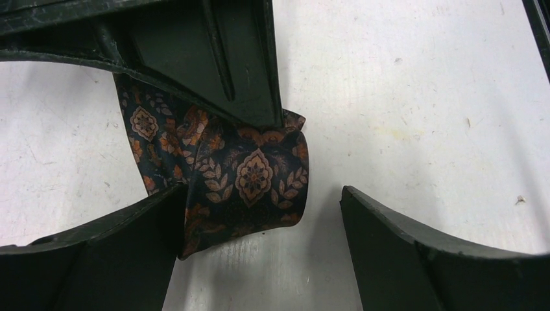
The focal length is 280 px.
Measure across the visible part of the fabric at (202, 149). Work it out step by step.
Physical size ≈ 9.6 cm
Endpoints: (139, 169), (304, 119)
Size in pixels = √((304 - 139)² + (169 - 119)²) = 172 px
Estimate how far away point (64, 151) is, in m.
0.165
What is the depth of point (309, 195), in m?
0.154
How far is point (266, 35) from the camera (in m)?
0.113
